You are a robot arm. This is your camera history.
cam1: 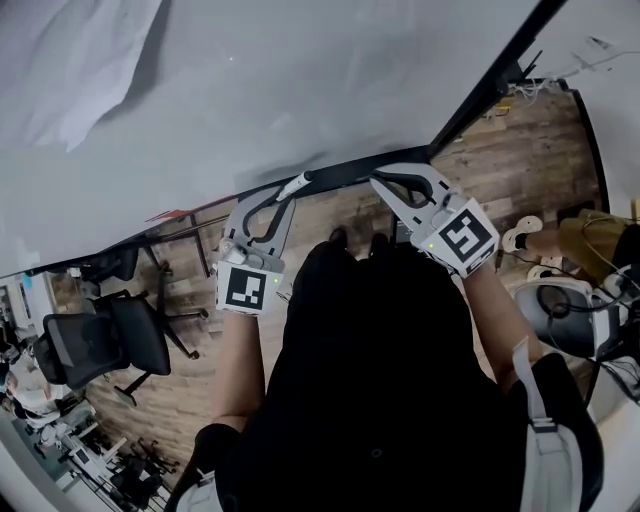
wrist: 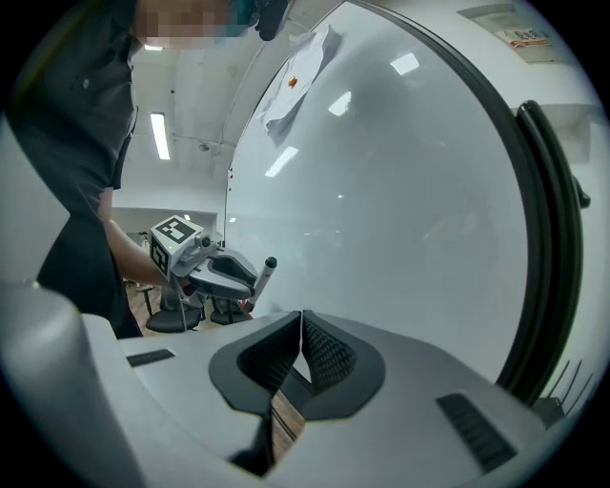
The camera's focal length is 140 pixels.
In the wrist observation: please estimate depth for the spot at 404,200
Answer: Its depth is about 10.2 centimetres.
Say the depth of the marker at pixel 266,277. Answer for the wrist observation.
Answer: 18.6 centimetres.
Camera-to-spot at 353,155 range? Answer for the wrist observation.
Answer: Around 13.9 centimetres.
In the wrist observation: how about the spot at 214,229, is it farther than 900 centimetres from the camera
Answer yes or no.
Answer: no
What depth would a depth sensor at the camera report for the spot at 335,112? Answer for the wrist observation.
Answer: Estimated at 15.1 centimetres.
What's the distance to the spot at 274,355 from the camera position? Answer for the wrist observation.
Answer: It's about 7.0 centimetres away.
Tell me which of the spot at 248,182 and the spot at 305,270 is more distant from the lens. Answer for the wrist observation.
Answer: The spot at 248,182 is farther.
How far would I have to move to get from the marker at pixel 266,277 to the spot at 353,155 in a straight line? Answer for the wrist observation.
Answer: The distance is about 18.1 centimetres.
